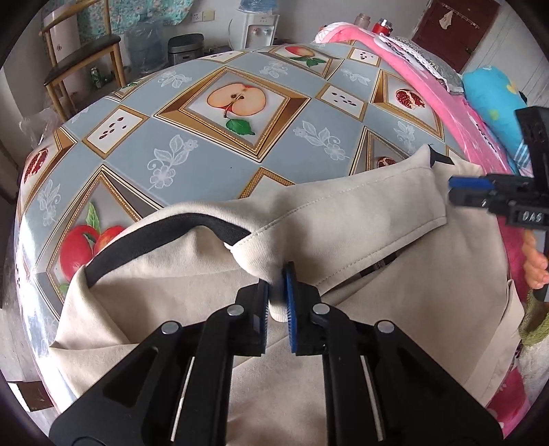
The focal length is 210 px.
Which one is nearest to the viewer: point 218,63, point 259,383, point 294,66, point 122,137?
point 259,383

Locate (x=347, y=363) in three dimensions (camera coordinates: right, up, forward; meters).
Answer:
(0.022, -0.045, 0.051)

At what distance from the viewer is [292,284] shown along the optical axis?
0.322ft

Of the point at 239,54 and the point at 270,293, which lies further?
the point at 239,54

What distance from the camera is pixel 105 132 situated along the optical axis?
0.16 metres

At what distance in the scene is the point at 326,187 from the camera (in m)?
0.14

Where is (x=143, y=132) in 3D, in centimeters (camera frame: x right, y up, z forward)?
(-13.1, 8.6, 16.7)

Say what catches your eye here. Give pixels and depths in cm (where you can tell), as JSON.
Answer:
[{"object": "beige garment", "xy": [360, 219], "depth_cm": 13.2}, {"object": "table", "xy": [212, 160], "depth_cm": 16.5}, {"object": "black trim band", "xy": [164, 236]}, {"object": "wooden chair", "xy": [82, 58]}]

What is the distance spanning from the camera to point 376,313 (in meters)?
0.12

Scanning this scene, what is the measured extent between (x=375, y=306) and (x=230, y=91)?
258mm

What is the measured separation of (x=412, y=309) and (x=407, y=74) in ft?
1.58

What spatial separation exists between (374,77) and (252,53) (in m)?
0.22

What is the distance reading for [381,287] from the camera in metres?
0.13

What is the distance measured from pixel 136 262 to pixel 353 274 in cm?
13.4

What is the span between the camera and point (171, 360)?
0.168 feet

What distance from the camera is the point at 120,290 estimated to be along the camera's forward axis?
0.323 feet

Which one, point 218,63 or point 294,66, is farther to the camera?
point 294,66

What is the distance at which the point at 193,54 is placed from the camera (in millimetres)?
918
